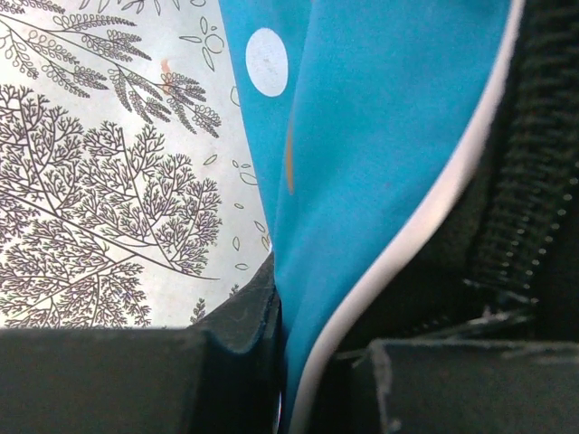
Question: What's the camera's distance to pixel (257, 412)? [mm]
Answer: 64 mm

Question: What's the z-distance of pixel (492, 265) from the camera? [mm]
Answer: 63 mm

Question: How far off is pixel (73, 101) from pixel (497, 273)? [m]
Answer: 0.164 m

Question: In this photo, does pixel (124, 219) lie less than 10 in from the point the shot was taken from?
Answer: yes

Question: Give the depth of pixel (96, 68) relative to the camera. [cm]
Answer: 16.0 cm

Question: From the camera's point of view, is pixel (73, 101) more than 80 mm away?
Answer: yes

